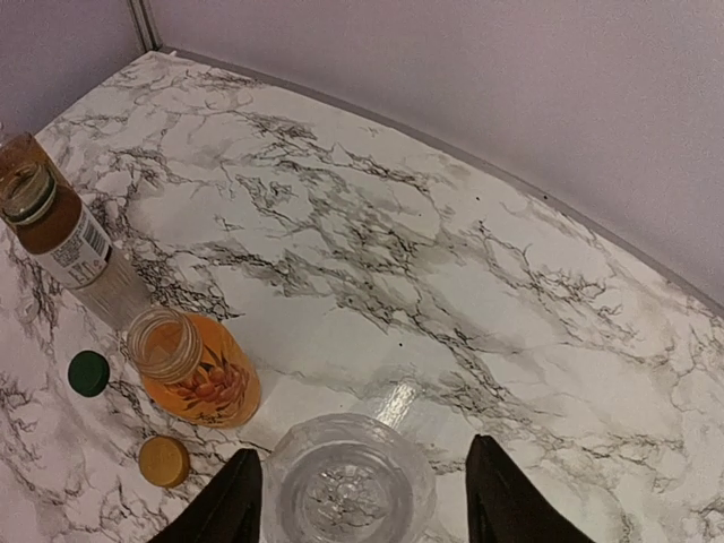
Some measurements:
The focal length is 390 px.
Give me the depth of pixel (x=239, y=257).
Around 344 mm.

How far away from the viewer does pixel (x=170, y=453) sit?
Around 242 mm.

How far back from the lens is pixel (x=553, y=161)?
Around 371 mm.

Which one is farther, camera-wise: pixel (x=264, y=102) or pixel (x=500, y=460)?
Pixel (x=264, y=102).

Pixel (x=14, y=319) is how far from the camera?
Around 300 mm.

